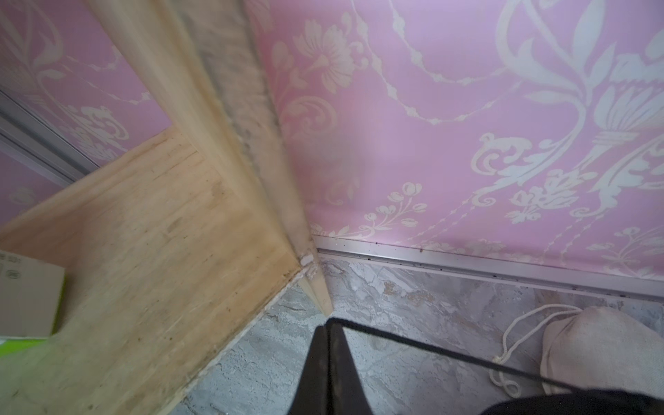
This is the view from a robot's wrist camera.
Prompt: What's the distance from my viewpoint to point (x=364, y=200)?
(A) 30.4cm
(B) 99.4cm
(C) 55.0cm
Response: (A) 30.4cm

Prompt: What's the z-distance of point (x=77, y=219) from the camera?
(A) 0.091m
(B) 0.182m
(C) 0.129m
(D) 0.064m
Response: (B) 0.182m

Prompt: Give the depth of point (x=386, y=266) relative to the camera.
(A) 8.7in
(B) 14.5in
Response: (B) 14.5in

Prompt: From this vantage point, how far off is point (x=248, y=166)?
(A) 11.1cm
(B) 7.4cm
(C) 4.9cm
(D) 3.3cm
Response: (B) 7.4cm

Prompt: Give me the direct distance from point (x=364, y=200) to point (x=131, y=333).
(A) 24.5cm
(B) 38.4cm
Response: (A) 24.5cm

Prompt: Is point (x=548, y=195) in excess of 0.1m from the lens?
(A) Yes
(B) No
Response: (A) Yes

